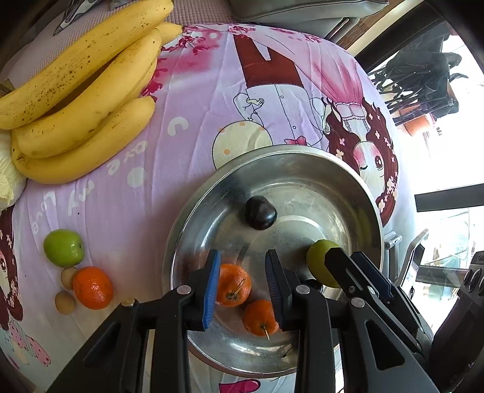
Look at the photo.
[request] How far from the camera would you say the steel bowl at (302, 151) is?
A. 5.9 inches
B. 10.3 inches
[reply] A.
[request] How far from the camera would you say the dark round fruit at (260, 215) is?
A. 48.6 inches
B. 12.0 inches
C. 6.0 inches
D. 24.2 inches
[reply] C.
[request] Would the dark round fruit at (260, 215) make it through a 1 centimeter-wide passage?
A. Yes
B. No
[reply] B.
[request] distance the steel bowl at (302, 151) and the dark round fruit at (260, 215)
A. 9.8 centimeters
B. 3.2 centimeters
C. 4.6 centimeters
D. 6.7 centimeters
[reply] D.
